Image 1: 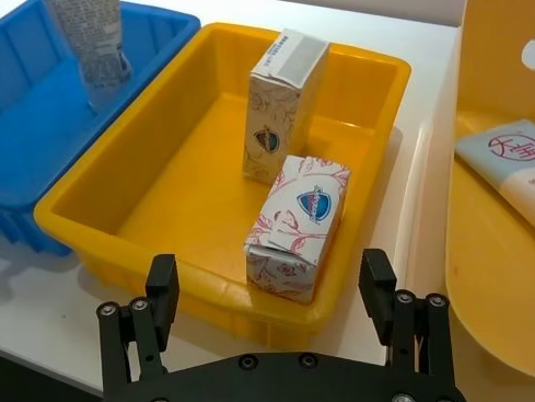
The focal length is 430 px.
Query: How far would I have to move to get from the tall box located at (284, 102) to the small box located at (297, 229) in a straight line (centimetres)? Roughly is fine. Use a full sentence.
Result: The small box located at (297, 229) lies at a distance from the tall box located at (284, 102) of about 11 cm.
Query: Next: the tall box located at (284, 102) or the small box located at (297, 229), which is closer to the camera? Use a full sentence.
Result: The nearer to the camera, of the tall box located at (284, 102) and the small box located at (297, 229), is the small box.
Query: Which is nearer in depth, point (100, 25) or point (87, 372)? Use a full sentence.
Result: Between point (87, 372) and point (100, 25), the nearer to the camera turns out to be point (87, 372).
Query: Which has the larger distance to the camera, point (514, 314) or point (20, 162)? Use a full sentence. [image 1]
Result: Looking at point (514, 314) and point (20, 162), the one further back is point (20, 162).
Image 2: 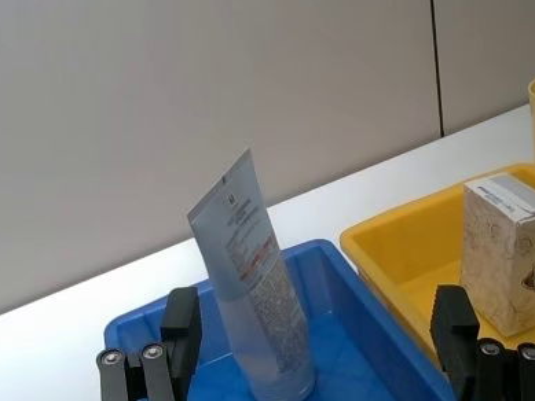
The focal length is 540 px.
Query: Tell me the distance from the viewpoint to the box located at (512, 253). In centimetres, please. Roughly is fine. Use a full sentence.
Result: The box located at (512, 253) appears at a camera distance of 34 cm.
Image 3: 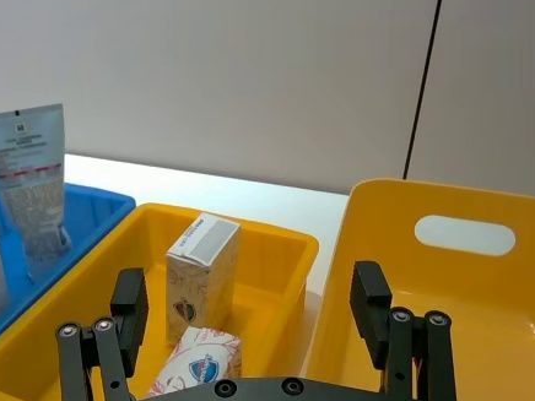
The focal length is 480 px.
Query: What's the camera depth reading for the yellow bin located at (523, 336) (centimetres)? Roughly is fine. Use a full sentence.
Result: The depth of the yellow bin located at (523, 336) is 41 cm.
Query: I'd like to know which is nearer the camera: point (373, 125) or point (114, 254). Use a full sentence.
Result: Point (373, 125) and point (114, 254) differ in depth, and the closer of them is point (114, 254).
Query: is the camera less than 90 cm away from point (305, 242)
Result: Yes.
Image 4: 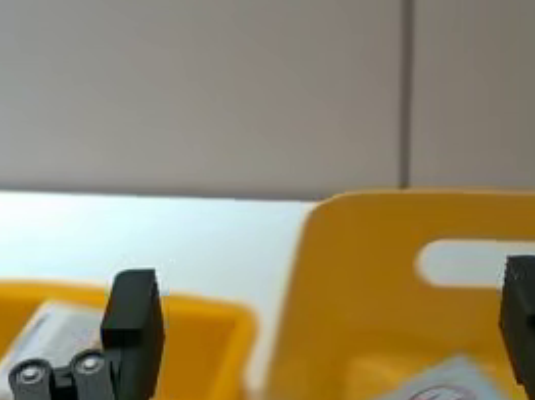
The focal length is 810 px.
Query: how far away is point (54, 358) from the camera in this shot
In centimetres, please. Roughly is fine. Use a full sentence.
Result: From the lens, point (54, 358) is about 33 cm away.
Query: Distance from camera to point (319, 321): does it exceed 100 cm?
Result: No.
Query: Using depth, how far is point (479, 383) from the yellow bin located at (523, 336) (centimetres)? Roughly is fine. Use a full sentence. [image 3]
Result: The Euclidean distance from point (479, 383) to the yellow bin located at (523, 336) measures 7 cm.
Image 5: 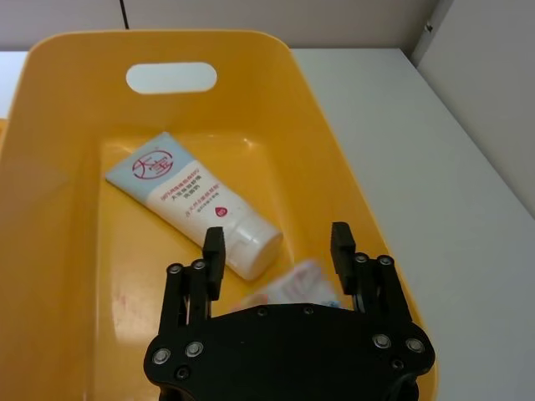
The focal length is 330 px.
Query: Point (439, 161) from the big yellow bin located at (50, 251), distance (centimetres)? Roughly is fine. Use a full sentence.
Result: distance from point (439, 161) to the big yellow bin located at (50, 251) is roughly 40 cm
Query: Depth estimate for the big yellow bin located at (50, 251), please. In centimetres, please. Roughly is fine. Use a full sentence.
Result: The camera sees the big yellow bin located at (50, 251) at a depth of 21 cm.
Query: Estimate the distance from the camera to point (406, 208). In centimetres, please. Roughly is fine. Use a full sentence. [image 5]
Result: The camera sees point (406, 208) at a depth of 34 cm.
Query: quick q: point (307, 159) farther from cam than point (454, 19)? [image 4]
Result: Yes.
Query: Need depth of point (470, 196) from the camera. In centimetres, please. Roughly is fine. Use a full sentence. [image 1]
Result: The distance from the camera to point (470, 196) is 34 cm.
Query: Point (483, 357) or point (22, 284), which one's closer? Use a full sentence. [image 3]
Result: Checking point (22, 284) against point (483, 357), the one with less depth is point (483, 357).
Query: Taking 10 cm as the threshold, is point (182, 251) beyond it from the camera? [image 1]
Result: Yes.
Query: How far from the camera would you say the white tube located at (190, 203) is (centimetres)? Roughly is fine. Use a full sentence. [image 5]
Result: From where the picture was taken, the white tube located at (190, 203) is about 27 cm away.
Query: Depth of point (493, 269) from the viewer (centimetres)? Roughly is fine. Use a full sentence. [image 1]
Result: The camera depth at point (493, 269) is 30 cm.
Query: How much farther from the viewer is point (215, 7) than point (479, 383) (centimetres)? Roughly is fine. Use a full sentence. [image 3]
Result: Measured from the camera, point (215, 7) sits behind point (479, 383) by 17 cm.
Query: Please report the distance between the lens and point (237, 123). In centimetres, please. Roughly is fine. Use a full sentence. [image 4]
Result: The z-distance from the camera to point (237, 123) is 59 cm.
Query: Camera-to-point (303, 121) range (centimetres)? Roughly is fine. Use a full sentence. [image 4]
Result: The range from the camera to point (303, 121) is 58 cm.
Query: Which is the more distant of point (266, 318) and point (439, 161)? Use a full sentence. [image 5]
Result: Of point (266, 318) and point (439, 161), the one farther from the camera is point (439, 161).
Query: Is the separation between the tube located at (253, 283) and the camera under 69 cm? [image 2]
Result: Yes.
